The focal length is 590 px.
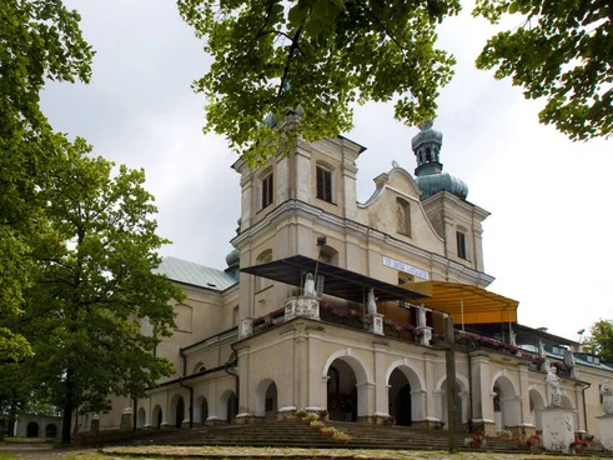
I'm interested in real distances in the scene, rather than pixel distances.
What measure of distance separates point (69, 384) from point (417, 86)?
17.4m

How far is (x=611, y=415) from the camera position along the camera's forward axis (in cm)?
1832

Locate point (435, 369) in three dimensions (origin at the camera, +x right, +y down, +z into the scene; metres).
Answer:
(5.15, 5.58, 23.87)

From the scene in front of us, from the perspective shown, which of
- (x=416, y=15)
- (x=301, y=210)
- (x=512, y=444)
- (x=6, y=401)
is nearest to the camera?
(x=416, y=15)

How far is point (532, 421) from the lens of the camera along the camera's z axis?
2782 centimetres

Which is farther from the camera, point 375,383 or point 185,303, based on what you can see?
point 185,303

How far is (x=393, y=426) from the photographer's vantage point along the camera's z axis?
69.9ft

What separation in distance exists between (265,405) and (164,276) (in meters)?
6.57

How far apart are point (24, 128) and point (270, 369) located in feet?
43.7

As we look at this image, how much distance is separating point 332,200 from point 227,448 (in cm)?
1448

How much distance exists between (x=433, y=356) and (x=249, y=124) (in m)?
16.7

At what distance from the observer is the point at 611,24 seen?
7425 mm

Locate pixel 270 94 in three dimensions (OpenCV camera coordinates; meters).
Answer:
(-0.60, -2.25, 9.68)

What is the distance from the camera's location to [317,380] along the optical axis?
65.8 ft

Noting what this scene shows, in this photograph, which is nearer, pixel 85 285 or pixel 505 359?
pixel 85 285

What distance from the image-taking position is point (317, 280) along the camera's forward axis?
72.8 feet

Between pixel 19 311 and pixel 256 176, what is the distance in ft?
53.7

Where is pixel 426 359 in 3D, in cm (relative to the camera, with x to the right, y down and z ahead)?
(477, 515, 2369)

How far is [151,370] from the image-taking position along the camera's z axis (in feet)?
73.3

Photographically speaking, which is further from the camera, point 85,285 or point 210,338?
point 210,338

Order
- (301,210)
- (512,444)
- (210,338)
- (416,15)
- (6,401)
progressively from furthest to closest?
(6,401) → (210,338) → (301,210) → (512,444) → (416,15)

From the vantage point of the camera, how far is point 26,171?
1090cm

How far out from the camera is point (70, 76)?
10.7m
